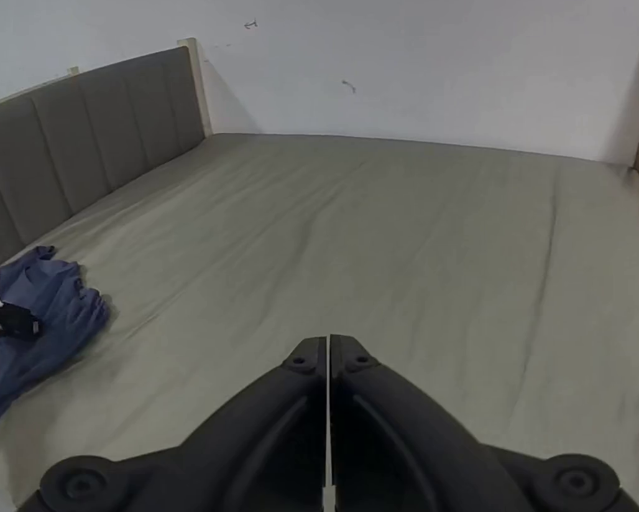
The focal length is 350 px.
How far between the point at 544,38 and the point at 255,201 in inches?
34.33

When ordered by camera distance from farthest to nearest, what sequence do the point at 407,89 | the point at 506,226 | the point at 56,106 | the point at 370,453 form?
the point at 407,89 → the point at 56,106 → the point at 506,226 → the point at 370,453

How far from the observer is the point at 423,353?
41.8 centimetres

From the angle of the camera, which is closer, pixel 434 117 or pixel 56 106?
pixel 56 106

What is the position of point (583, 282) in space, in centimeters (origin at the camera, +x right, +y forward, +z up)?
(41.6, 45.9, -5.9)

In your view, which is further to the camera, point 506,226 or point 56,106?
point 56,106

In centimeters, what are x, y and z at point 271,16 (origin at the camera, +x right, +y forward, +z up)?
(-15.6, 93.0, 74.8)

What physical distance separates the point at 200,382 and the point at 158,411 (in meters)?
0.064

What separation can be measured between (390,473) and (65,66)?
7.412ft

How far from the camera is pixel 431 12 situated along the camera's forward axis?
764 millimetres

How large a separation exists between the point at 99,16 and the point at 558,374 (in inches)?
77.39

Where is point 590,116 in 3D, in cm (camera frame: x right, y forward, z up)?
(77.7, 75.2, 36.3)

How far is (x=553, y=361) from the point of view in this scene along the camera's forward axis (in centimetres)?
37.0

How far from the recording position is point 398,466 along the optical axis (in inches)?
2.63

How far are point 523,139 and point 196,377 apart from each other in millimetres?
1003

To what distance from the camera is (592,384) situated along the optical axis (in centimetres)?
33.0

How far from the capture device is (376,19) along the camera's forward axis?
2.727 ft

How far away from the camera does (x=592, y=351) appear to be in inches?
14.34

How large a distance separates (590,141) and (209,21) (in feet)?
4.321

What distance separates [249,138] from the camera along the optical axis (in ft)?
3.842

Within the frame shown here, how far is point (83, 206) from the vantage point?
83.9cm

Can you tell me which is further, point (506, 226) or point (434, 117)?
point (434, 117)

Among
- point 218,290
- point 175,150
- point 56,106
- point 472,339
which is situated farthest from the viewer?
point 175,150
